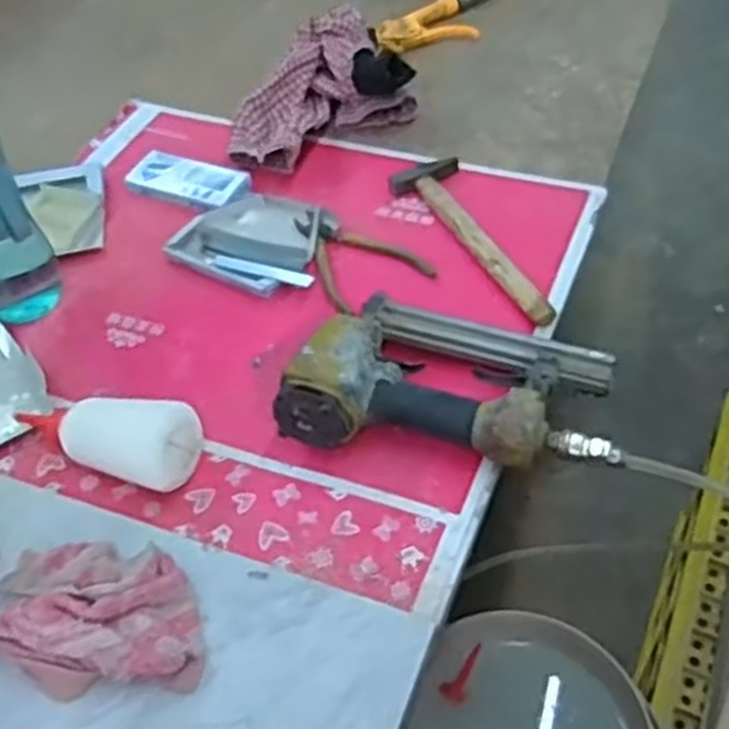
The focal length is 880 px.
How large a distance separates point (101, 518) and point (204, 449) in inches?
3.58

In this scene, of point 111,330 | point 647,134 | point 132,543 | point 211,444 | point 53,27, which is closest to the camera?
point 132,543

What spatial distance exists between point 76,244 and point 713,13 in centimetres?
209.5

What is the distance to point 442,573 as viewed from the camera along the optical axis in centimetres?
60.4

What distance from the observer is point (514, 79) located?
1.019 m

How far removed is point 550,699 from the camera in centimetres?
88.1

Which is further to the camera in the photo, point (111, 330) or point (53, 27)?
point (53, 27)

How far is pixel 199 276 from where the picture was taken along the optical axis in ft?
2.753

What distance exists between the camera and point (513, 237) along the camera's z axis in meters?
0.860

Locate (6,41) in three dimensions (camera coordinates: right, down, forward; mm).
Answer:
(-461, -417, 1146)

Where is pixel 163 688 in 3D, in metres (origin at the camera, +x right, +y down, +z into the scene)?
(-0.125, 0.202, 0.556)

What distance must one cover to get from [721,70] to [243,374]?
1938mm

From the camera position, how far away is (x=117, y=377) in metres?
0.758

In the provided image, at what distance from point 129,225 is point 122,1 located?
1.559 ft

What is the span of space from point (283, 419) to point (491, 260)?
264 millimetres

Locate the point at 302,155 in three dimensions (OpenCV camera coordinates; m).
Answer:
(-0.067, -0.226, 0.951)

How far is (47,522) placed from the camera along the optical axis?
65.2 centimetres

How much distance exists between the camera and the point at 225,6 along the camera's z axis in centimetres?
118.0

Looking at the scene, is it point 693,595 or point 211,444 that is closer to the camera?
point 211,444

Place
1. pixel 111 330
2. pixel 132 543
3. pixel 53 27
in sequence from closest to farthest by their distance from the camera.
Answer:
pixel 132 543 → pixel 111 330 → pixel 53 27

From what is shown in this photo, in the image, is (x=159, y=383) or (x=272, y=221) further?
(x=272, y=221)

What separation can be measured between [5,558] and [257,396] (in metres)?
0.221

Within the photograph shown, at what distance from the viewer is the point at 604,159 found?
0.929 meters
